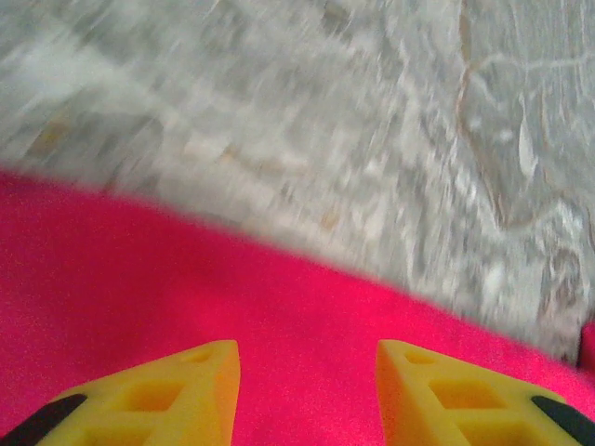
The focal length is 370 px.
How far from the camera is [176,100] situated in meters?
0.108

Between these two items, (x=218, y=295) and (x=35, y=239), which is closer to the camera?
(x=35, y=239)

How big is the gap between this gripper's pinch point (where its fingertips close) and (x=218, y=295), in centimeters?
4.4

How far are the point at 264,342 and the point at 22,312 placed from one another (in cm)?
7.5

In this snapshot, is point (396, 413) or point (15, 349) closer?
point (396, 413)

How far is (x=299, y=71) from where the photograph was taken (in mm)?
124

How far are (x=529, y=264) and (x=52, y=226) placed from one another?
0.744ft

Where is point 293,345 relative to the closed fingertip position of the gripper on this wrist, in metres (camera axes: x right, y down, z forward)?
(-0.005, 0.012, 0.048)

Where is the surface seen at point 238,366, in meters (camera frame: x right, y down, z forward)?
(-0.017, 0.037, 0.094)

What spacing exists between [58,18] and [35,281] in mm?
70

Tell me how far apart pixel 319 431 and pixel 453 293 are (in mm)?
91

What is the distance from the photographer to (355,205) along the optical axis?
0.474 feet

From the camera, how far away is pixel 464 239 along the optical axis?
177 mm

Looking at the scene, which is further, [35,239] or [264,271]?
[264,271]

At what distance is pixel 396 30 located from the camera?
5.49 inches

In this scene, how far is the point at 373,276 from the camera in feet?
0.509

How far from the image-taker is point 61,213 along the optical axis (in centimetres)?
10.0

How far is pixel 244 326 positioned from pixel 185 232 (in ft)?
0.132

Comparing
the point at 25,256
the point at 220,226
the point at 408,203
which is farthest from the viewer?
the point at 408,203

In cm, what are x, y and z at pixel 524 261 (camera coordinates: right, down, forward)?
(12.6, 2.1, 20.4)

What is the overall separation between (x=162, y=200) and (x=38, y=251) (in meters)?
0.035

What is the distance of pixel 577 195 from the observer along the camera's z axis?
0.217 metres

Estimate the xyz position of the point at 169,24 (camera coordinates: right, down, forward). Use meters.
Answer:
(-0.038, -0.057, 0.104)

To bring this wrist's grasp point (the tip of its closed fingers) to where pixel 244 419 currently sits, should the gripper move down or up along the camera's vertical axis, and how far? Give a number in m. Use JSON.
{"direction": "down", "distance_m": 0.039}

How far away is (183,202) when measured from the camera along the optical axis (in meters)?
0.115

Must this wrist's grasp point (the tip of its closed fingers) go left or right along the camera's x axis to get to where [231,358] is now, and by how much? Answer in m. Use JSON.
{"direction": "left", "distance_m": 0.018}

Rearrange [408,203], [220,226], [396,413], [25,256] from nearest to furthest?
[396,413] < [25,256] < [220,226] < [408,203]
